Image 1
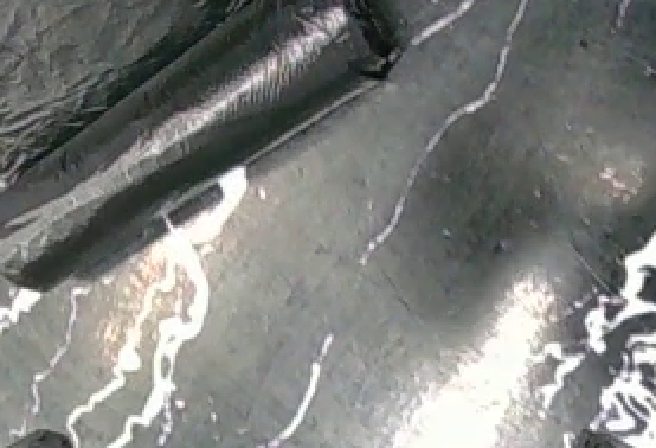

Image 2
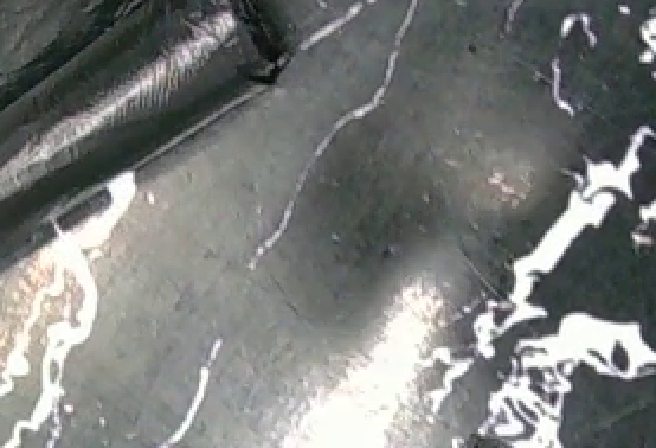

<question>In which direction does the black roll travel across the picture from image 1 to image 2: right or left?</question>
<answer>left</answer>
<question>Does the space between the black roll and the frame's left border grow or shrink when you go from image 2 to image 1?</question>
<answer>grow</answer>
